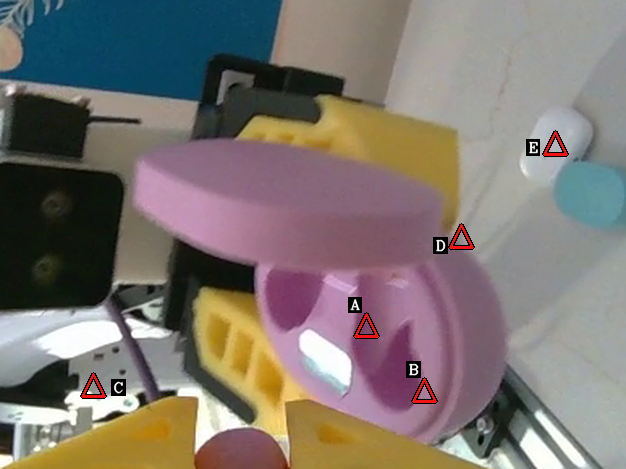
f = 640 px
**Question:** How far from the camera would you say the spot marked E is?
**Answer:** roughly 47.3cm

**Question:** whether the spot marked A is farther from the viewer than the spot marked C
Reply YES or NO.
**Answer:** NO

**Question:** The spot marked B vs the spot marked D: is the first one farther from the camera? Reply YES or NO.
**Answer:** NO

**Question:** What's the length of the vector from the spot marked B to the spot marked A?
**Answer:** roughly 1.4cm

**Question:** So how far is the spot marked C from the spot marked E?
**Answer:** roughly 40.0cm

